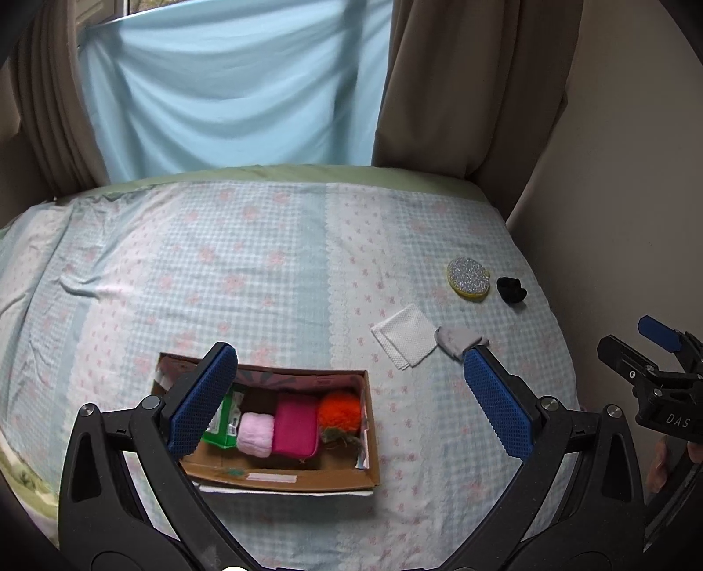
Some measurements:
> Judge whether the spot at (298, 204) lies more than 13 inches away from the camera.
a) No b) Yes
b)
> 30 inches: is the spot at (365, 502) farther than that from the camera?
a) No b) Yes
a)
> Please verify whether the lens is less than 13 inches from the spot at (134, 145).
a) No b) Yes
a)
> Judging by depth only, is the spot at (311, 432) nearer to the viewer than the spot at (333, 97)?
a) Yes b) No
a)
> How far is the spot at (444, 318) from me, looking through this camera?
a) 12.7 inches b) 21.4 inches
b)
